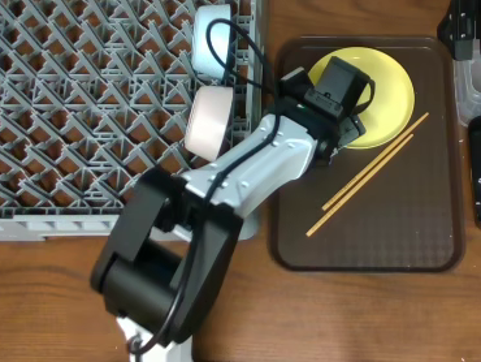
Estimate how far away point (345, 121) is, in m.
0.830
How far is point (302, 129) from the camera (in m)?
0.629
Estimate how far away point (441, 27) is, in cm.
68.0
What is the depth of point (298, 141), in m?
0.611
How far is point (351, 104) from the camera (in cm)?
73.2
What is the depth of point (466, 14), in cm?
61.4
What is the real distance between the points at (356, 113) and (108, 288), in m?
0.459
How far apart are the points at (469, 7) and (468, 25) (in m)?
0.019
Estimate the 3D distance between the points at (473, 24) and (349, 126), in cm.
26.0
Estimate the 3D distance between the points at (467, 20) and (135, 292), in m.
0.417
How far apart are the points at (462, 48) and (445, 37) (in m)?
0.051
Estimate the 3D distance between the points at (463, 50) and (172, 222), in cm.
34.6
